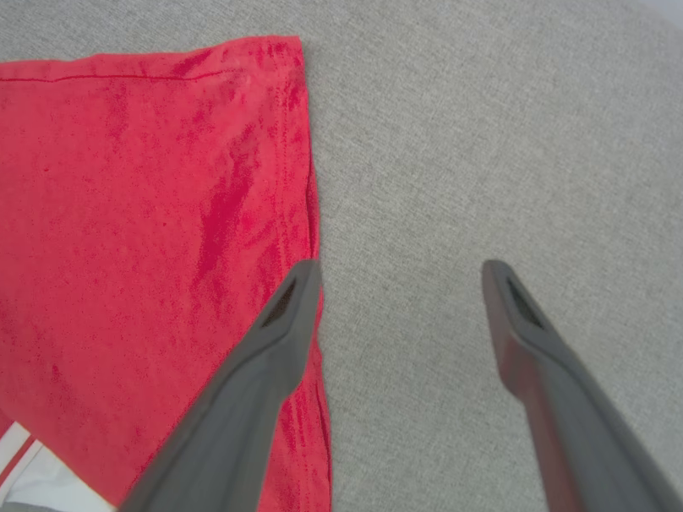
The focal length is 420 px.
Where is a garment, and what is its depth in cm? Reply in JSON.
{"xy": [86, 190], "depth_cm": 21.6}
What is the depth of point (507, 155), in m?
0.258
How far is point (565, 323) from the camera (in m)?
0.254
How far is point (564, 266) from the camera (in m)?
0.257
